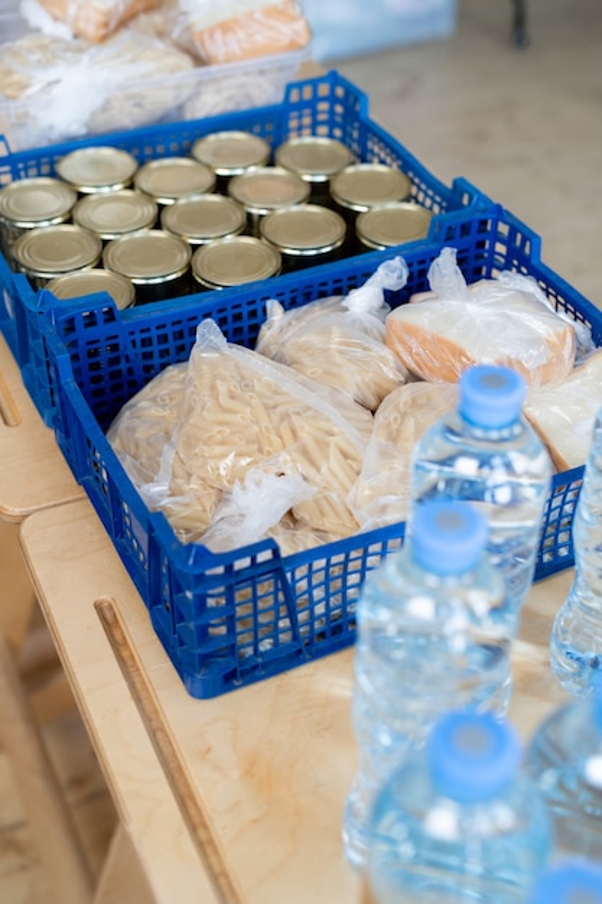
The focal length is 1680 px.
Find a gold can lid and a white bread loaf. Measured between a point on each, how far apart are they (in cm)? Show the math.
Gold can lid: pixel (57, 250), depth ≈ 139.0 cm
White bread loaf: pixel (482, 334), depth ≈ 121.8 cm
Difference across the image ≈ 34.3 cm
Depth difference = 139.0 − 121.8 = 17.2 cm
Total distance = √(difference across the image² + depth difference²) = √(34.3² + 17.2²) = 38.4 cm
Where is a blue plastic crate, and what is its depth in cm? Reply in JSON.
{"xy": [254, 579], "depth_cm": 105.1}
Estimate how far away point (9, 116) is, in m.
1.554
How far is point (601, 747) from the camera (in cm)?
85.4
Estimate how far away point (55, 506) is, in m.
1.234
